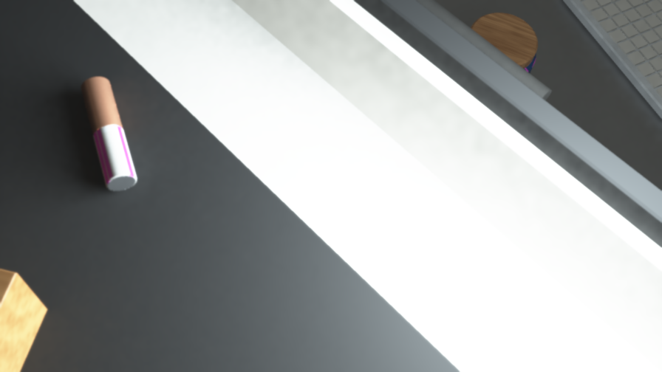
Would you say the battery at (108, 134) sits under 7 in away from the camera? Return JSON. Answer: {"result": false}
How far from the camera would you say the spot at pixel (587, 331) is? Answer in inches. Return JSON. Answer: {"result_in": 13.9}
Estimate the distance from the camera to the spot at pixel (599, 345). Answer in inches. Return JSON. Answer: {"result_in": 13.8}
depth from camera for the spot at pixel (335, 338)
Answer in inches. Return JSON. Answer: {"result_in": 9.8}
Is the spot at pixel (547, 205) or the spot at pixel (295, 273) the nearer one? Return JSON. Answer: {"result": "spot at pixel (295, 273)"}
Please report the distance between the lens and the spot at pixel (476, 129). Answer in inches. Return JSON. Answer: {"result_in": 13.2}
camera to the spot at pixel (258, 229) distance pls
Answer in inches. Return JSON. Answer: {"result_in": 10.4}
